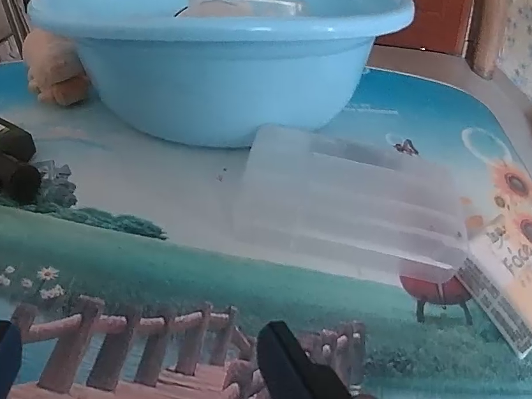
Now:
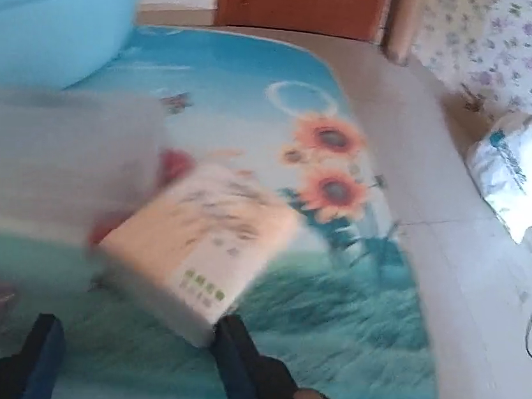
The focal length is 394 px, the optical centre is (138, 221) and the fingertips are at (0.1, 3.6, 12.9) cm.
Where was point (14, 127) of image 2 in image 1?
[339, 177]
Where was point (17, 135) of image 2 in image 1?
[346, 185]
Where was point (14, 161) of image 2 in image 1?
[354, 211]
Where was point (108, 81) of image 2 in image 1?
[344, 124]
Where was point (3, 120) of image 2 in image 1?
[324, 169]
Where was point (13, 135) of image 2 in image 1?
[343, 185]
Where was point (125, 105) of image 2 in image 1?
[415, 165]
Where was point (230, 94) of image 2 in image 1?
[439, 141]
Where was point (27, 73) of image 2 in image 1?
[288, 115]
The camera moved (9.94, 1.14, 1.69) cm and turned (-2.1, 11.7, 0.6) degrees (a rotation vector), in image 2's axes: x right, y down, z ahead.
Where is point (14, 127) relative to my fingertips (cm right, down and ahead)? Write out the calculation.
Match in image 1: (339, 177)
Lens distortion: too large to triangulate
Depth ≈ 14.3 cm
Right of the camera ≈ -4.8 cm
Down from the camera ≈ -3.6 cm
Offset = (right, down, depth) - fingertips = (-4.8, -3.6, 14.3) - (0.1, 3.6, 12.9) = (-4.9, -7.2, 1.4) cm
Is that point where the fingertips would close? no
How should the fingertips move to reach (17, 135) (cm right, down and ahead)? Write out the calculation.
Match in image 1: (346, 185)
Lens distortion: too large to triangulate
Depth ≈ 14.0 cm
Right of the camera ≈ -4.5 cm
Down from the camera ≈ -3.3 cm
Offset = (right, down, depth) - fingertips = (-4.5, -3.3, 14.0) - (0.1, 3.6, 12.9) = (-4.6, -6.9, 1.1) cm
Is that point where the fingertips would close? no
